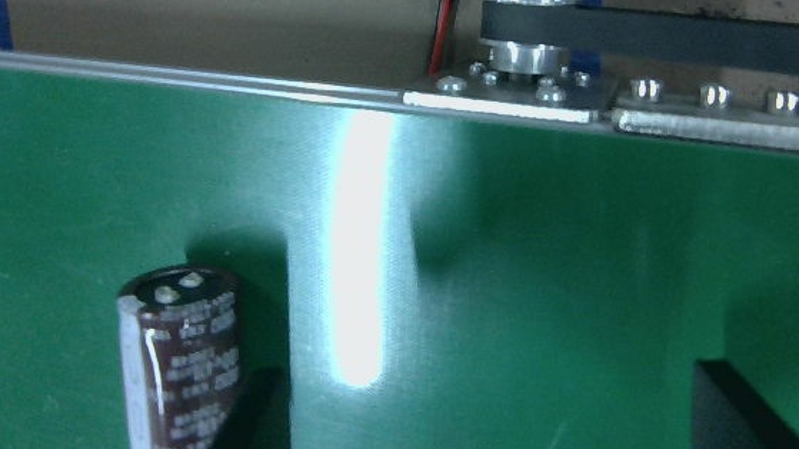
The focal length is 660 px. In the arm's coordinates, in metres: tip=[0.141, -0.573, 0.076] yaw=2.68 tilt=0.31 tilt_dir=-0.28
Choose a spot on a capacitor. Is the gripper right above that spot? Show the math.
Capacitor: at (177, 311)
Going straight down, the gripper lands at: (494, 360)
Offset right in the image: about -0.079 m
Offset up in the image: about 0.012 m
Image right, in the arm's axes = (cos(yaw), sin(yaw)) = (cos(2.68), sin(2.68)) = (-0.895, 0.445)
Image up, in the arm's axes = (-sin(yaw), cos(yaw)) = (-0.445, -0.895)
Move = offset right * image right + offset up * image up = -0.079 * (-0.895, 0.445) + 0.012 * (-0.445, -0.895) = (0.065, -0.046) m
Goal = tip + move = (0.141, -0.573) + (0.065, -0.046) = (0.206, -0.619) m
Length of the move = sqrt(0.065^2 + (-0.046)^2) = 0.080 m
Lined up (within 0.02 m)? 0.080 >= 0.02, so no
